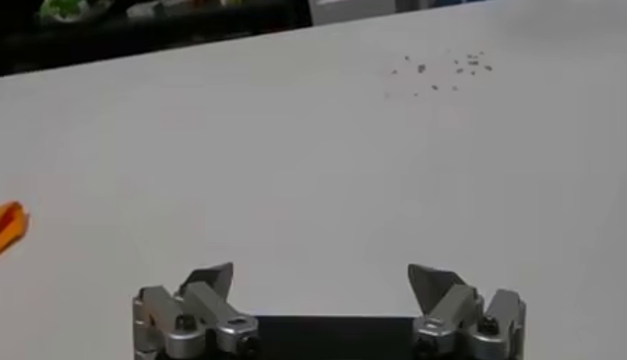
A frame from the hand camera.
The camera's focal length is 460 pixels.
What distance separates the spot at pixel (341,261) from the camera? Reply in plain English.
Judging by eye, the spot at pixel (341,261) is 34.0 centimetres from the camera.
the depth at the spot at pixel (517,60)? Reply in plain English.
The spot at pixel (517,60) has a depth from the camera of 48.2 centimetres.
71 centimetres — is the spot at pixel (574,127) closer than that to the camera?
yes
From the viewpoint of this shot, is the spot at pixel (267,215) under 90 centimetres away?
yes
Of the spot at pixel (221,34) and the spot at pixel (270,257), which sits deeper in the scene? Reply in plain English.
Out of the spot at pixel (221,34) and the spot at pixel (270,257), the one further from the camera is the spot at pixel (221,34).
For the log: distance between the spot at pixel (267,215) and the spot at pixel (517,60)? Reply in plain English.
The actual distance between the spot at pixel (267,215) and the spot at pixel (517,60) is close to 31.2 centimetres.
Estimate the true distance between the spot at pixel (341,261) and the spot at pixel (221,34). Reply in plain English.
The 3D distance between the spot at pixel (341,261) and the spot at pixel (221,34) comes to 189.1 centimetres.
